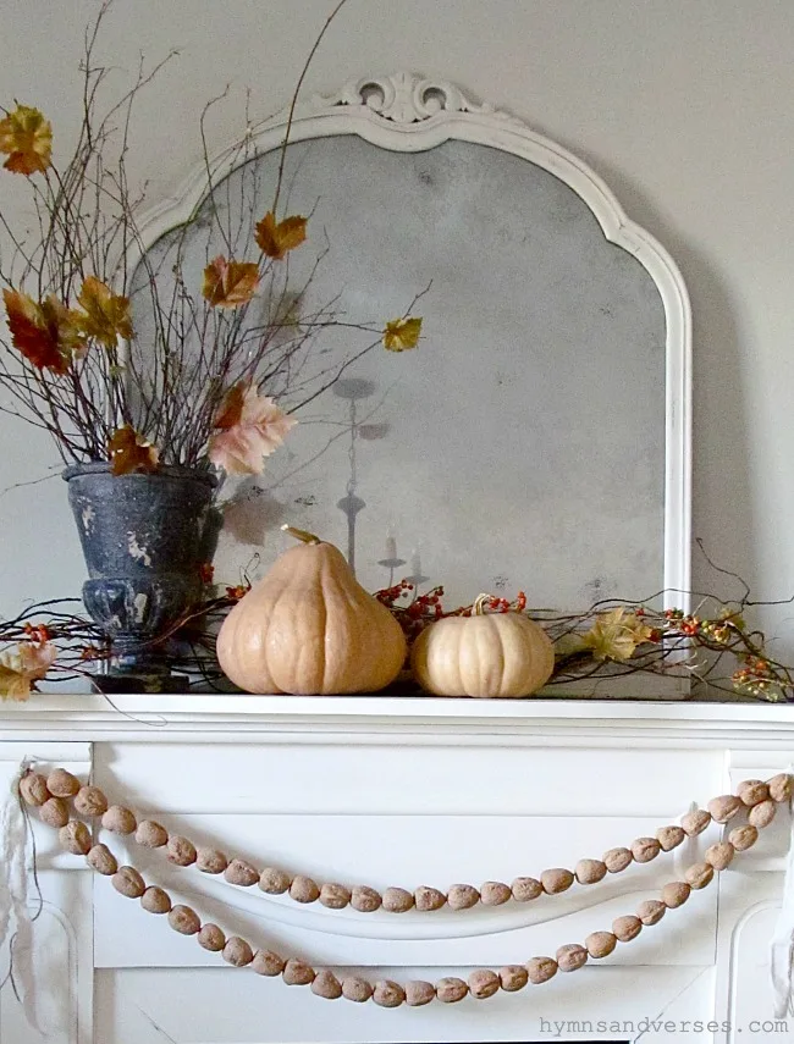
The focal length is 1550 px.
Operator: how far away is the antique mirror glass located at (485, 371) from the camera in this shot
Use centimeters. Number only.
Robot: 216.3
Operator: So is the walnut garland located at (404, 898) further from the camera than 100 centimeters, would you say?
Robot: Yes
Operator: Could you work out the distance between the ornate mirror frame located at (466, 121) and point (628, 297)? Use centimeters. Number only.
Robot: 34.2
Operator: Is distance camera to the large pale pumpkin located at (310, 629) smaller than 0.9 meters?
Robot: No
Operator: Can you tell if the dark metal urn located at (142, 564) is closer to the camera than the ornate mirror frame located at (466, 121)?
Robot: Yes
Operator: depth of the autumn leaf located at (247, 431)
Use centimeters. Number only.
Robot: 195.9
